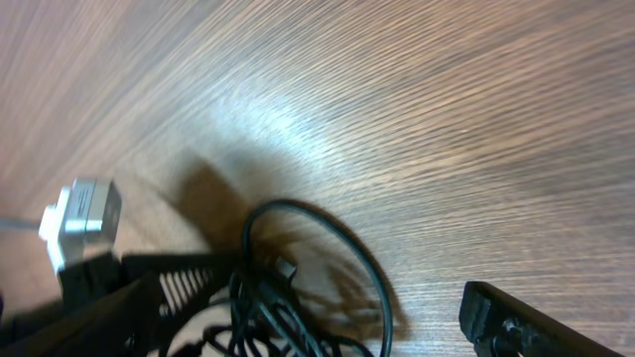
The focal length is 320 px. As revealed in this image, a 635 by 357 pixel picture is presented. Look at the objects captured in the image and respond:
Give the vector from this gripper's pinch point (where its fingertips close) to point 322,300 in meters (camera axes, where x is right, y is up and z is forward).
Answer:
(0.006, -0.052, 0.133)

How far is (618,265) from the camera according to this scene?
5.51 inches

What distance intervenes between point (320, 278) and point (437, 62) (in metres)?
0.153

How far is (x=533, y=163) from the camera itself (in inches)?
5.79

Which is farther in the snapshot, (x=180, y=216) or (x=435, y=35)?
(x=180, y=216)

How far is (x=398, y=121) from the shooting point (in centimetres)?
17.3

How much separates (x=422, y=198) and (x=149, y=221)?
0.263m

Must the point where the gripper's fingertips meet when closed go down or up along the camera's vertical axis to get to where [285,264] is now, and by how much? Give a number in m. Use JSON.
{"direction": "down", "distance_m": 0.029}

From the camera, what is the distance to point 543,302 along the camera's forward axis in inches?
6.21

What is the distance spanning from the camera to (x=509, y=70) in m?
0.143

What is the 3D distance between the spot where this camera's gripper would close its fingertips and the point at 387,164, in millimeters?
105

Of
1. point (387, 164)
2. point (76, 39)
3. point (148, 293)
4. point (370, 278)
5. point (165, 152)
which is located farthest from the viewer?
point (76, 39)

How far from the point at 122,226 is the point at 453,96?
13.50 inches

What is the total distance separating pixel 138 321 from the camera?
0.084 meters

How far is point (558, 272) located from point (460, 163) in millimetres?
68

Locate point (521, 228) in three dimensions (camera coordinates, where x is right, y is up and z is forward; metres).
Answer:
(0.101, -0.025, 0.155)

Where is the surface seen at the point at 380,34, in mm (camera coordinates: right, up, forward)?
(35, 75, 167)

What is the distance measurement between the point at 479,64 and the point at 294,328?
198 mm

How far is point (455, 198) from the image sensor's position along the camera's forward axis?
16.7 centimetres

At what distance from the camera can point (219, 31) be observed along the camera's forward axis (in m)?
0.219

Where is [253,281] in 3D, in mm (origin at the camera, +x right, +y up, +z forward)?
(-45, -77, 239)

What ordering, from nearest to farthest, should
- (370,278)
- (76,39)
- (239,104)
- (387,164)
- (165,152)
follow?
1. (387,164)
2. (370,278)
3. (239,104)
4. (165,152)
5. (76,39)

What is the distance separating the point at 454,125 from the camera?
0.160 m

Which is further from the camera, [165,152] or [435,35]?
[165,152]

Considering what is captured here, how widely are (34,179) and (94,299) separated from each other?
0.364 metres

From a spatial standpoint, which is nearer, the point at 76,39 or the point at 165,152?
the point at 165,152

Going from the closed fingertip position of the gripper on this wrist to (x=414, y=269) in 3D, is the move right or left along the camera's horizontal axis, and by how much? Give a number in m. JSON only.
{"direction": "right", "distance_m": 0.059}
